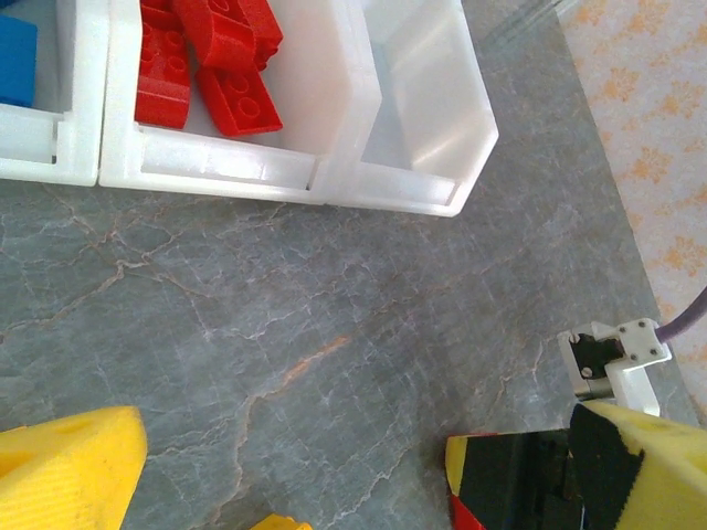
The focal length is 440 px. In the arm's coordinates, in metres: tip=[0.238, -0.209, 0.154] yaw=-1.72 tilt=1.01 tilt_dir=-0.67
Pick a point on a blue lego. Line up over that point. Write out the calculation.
Blue lego: pixel (18, 33)
Going straight down, the gripper lands at: (167, 433)
Gap right in the image ≈ -0.092 m
Gap up in the image ≈ 0.155 m
Image right, in the arm's axes = (cos(yaw), sin(yaw)) = (cos(-1.72), sin(-1.72)) = (-0.149, -0.989)
Image up, in the arm's axes = (-sin(yaw), cos(yaw)) = (0.989, -0.149)
Move = gap right × image right + gap up × image up = -0.092 × (-0.149, -0.989) + 0.155 × (0.989, -0.149) = (0.167, 0.068) m
New position = tip + move = (0.238, -0.209) + (0.167, 0.068) = (0.405, -0.141) m
Length of the move = √(0.167² + 0.068²) = 0.180 m
Lined up to begin with (within 0.02 m)? 0.180 ≥ 0.02, so no
